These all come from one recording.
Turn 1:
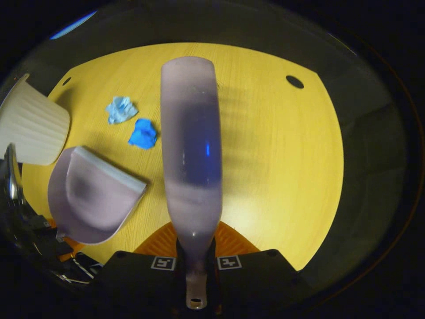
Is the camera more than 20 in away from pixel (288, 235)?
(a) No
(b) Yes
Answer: (a) No
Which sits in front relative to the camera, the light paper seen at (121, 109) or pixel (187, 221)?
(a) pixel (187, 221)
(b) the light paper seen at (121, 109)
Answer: (a) pixel (187, 221)
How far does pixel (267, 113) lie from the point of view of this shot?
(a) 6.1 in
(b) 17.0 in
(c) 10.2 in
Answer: (c) 10.2 in
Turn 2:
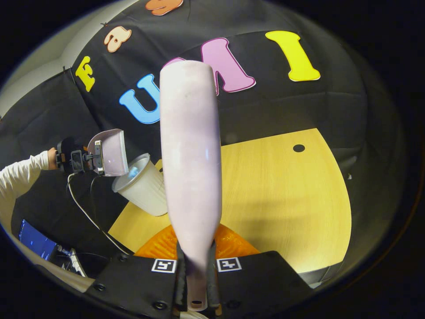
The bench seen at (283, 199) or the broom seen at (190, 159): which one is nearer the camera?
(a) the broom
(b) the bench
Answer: (a) the broom
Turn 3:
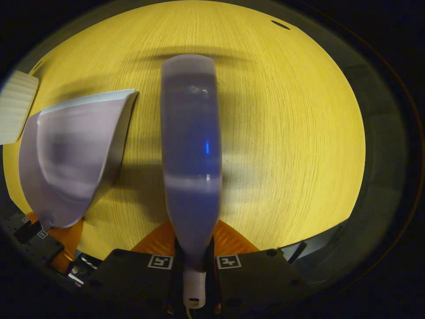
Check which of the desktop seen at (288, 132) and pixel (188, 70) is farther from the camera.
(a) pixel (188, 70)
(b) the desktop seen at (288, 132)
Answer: (b) the desktop seen at (288, 132)
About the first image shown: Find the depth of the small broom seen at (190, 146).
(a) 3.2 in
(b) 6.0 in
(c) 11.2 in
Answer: (a) 3.2 in
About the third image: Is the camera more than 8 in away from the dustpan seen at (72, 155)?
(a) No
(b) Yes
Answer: (a) No
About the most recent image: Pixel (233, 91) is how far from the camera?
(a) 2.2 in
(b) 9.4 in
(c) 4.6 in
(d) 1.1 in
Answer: (c) 4.6 in
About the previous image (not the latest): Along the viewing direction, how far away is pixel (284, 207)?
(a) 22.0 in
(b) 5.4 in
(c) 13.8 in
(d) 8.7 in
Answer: (c) 13.8 in
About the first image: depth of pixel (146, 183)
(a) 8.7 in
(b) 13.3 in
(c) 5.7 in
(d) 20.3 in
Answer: (a) 8.7 in
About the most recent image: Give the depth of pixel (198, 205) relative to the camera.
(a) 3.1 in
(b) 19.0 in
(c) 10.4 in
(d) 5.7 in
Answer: (a) 3.1 in
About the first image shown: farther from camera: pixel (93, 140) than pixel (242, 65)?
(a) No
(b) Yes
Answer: (a) No
